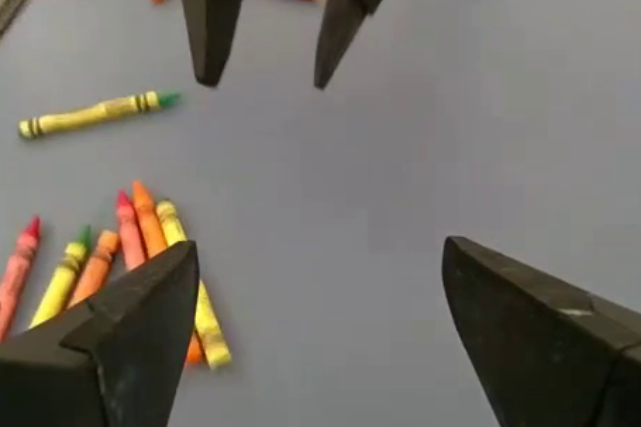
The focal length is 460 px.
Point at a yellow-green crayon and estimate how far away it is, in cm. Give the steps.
Pixel: (144, 103)
Edges: (20, 130), (177, 95)
Apparent size = sqrt((177 - 20)^2 + (130 - 95)^2) = 161 px
Actual size ≈ 8.8 cm
Distance = focal length * actual size / apparent size = 460 * 8.8 / 161 = 25.1 cm
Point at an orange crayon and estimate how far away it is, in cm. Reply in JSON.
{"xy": [95, 275], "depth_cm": 19.1}
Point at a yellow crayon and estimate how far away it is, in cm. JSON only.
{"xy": [216, 350], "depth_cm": 16.5}
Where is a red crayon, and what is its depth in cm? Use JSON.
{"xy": [3, 307], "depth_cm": 18.7}
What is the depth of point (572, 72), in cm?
23.9
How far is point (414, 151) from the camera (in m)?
0.22
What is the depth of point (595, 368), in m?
0.06
